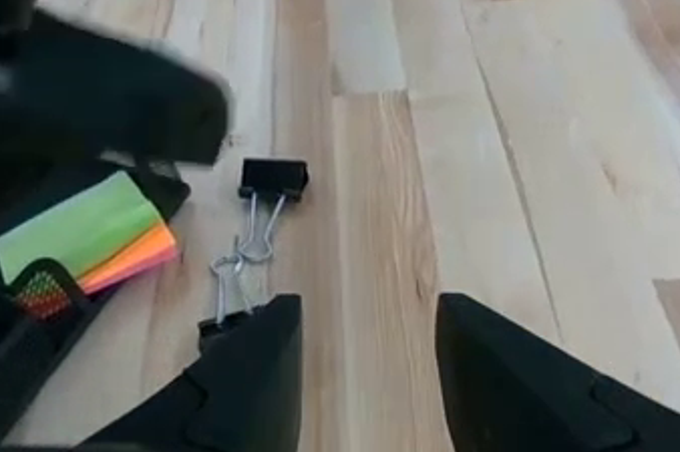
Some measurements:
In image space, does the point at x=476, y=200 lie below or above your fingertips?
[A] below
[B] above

[B] above

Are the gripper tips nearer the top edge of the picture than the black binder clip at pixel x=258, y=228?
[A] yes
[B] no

[B] no

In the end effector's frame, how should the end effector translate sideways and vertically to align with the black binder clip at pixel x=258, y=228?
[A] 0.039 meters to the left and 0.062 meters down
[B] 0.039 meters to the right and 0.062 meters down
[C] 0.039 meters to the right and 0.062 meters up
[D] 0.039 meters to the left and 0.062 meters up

[A] 0.039 meters to the left and 0.062 meters down

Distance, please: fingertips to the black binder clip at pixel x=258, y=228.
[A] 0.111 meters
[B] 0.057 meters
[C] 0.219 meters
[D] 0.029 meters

[C] 0.219 meters

